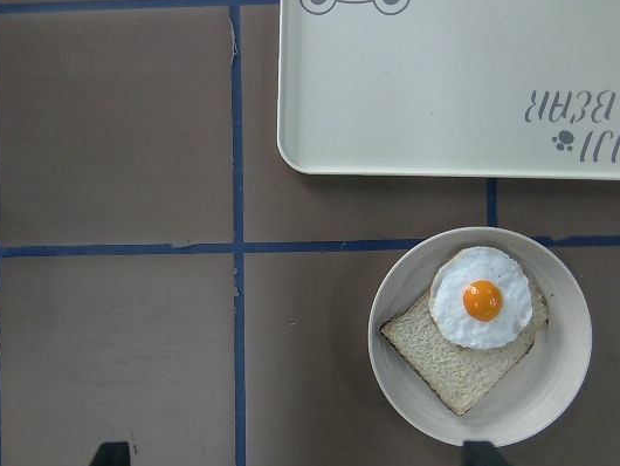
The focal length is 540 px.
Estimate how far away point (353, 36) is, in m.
0.518
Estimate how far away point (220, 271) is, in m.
0.524
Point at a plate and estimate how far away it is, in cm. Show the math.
Position in the image: (541, 386)
Endpoints: (369, 336), (591, 336)
Size in pixels = 591 − 369 = 222 px
Real size ≈ 19.9 cm
Distance from the camera = focal length × real size ÷ size in pixels = 540 × 19.9 ÷ 222 = 48.4 cm
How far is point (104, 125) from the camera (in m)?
0.529
